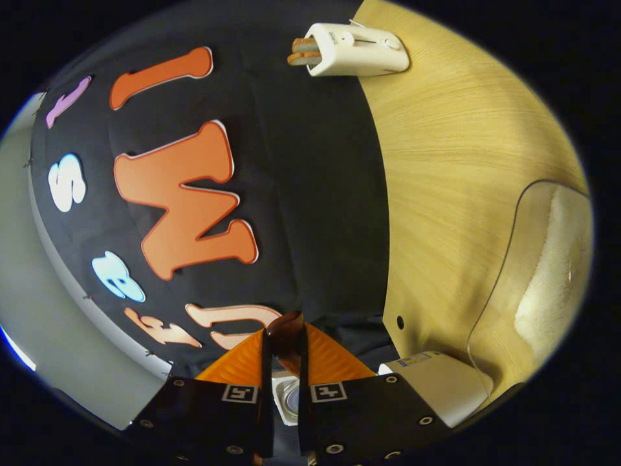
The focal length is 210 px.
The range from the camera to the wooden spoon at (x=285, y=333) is 12 centimeters.
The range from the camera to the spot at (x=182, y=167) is 36 centimeters.
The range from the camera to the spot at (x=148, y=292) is 50 centimeters.
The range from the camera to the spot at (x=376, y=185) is 50 centimeters.
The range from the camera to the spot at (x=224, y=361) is 8 centimeters.
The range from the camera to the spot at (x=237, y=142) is 38 centimeters.
